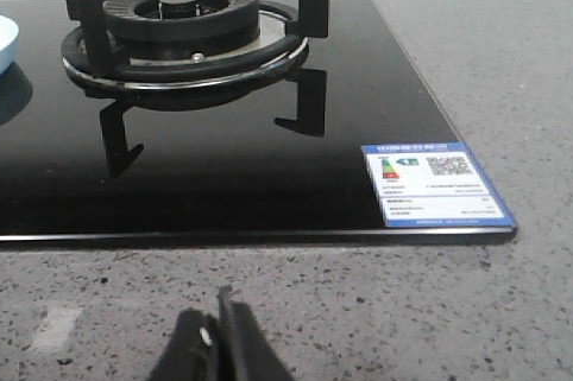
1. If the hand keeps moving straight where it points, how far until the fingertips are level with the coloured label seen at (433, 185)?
Around 13.4 cm.
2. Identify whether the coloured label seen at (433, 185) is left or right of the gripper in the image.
Right.
